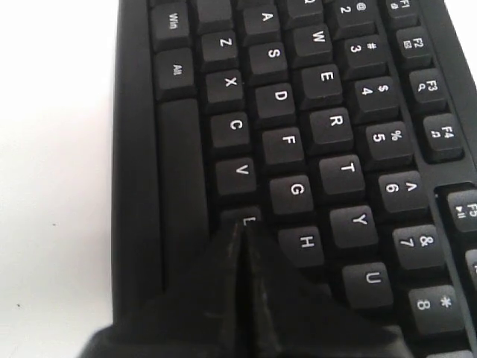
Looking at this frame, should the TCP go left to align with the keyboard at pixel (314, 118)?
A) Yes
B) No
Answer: B
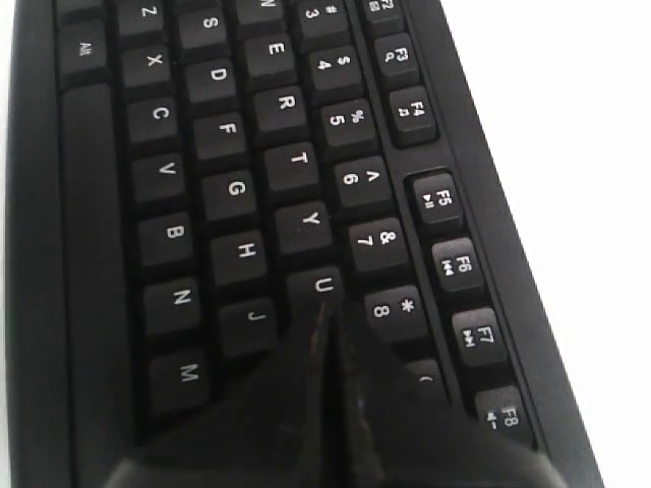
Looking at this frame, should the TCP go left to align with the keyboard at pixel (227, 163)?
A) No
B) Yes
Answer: B
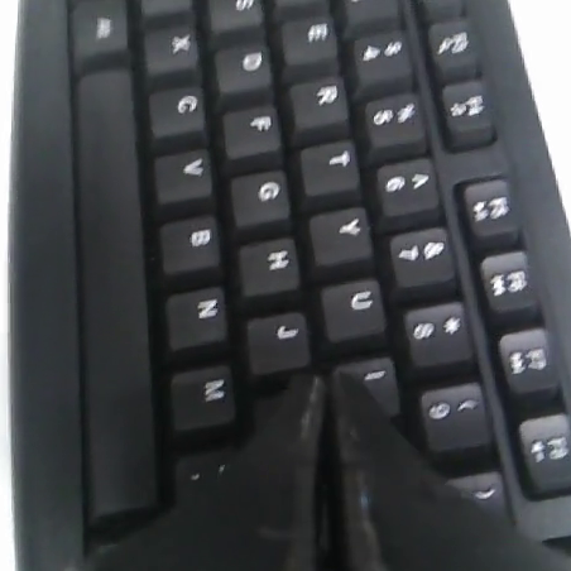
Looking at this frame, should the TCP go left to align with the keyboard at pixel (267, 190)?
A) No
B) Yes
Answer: B
